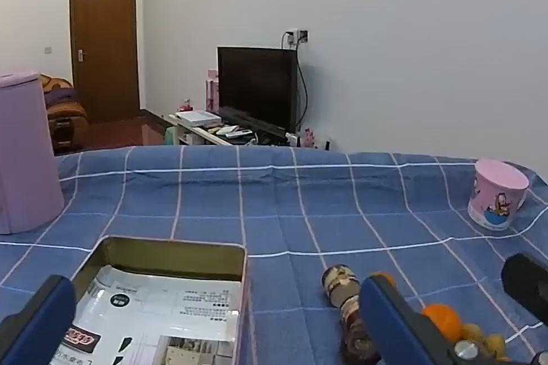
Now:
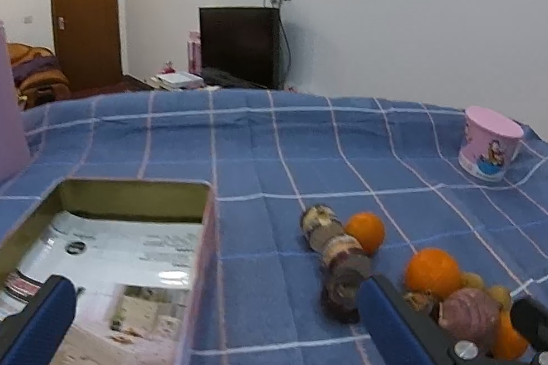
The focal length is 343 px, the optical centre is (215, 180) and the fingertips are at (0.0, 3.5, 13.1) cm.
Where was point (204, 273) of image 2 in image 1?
[242, 328]
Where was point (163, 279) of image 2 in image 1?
[203, 332]
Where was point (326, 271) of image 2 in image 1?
[344, 325]
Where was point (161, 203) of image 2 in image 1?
[198, 261]
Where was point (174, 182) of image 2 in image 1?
[212, 244]
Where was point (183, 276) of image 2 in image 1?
[220, 329]
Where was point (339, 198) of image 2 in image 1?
[357, 254]
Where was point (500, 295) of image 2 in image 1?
[495, 343]
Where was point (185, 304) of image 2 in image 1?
[225, 354]
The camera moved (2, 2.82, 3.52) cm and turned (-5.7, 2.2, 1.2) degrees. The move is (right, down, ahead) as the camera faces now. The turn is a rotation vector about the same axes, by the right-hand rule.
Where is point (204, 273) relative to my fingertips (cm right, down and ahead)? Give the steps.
Match in image 1: (242, 328)
Lens distortion: too large to triangulate
Depth by eye ≈ 21.3 cm
Right of the camera = (x − centre x) × depth / focal length = (204 − 215) × 21.3 / 343 = -0.7 cm
Down from the camera = (y − centre y) × depth / focal length = (273 − 180) × 21.3 / 343 = 5.8 cm
Offset = (right, down, depth) − fingertips = (-0.7, 5.8, 21.3) − (0.0, 3.5, 13.1) = (-0.7, 2.3, 8.2) cm
Between the fingers? no
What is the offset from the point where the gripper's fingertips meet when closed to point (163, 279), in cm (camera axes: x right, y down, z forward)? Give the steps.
Match in image 1: (203, 332)
Lens distortion: small
With the camera's turn undone = (203, 332) rotated by (5.7, -2.2, -1.2) degrees = (193, 293)
Shift in x = 193 − 163 = 30 px
Pixels from centre = 193 − 215 = -22 px
Depth = (focal length × move right − pixels from centre × move ahead) / shift = (343 × 2 − (-22) × 3.52) / 30 = (686 − (-77.44)) / 30 = 763.44 / 30 = 25.4 cm
Right of the camera ≈ -4.0 cm
Down from the camera ≈ 7.6 cm
Offset = (right, down, depth) − fingertips = (-4.0, 7.6, 25.4) − (0.0, 3.5, 13.1) = (-4.0, 4.1, 12.3) cm
Between the fingers? no
